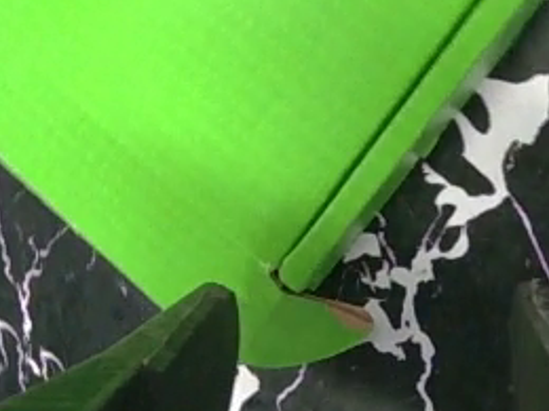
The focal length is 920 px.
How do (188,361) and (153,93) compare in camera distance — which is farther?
(153,93)

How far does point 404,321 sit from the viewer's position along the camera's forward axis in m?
0.18

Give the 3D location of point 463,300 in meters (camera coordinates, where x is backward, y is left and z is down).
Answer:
(-0.175, -0.037, 0.018)

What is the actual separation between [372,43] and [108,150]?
0.06 meters

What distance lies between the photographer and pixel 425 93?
140mm

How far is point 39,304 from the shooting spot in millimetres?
213

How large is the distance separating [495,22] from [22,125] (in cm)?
9.1

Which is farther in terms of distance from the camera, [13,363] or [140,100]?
[13,363]

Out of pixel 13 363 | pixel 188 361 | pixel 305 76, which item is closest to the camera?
pixel 188 361

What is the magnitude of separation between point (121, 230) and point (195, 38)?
0.132 feet

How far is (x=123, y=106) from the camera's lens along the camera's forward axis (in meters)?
0.17

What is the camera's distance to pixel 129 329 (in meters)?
0.20

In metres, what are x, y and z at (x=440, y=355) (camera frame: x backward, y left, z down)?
(-0.178, -0.033, 0.030)

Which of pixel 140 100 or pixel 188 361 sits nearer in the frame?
pixel 188 361

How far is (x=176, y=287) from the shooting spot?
172mm

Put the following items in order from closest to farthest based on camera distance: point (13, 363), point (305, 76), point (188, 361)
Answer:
1. point (188, 361)
2. point (305, 76)
3. point (13, 363)

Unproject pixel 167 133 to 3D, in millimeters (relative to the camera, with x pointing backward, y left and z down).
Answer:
(-163, 18, -12)

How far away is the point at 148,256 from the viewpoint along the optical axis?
0.567 ft

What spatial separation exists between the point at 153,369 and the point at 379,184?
0.06 m

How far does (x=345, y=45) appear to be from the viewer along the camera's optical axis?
0.14 meters

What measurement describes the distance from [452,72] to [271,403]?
0.09 metres

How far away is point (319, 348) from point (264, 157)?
0.139ft

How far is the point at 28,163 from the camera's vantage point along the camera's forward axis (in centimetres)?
18.0
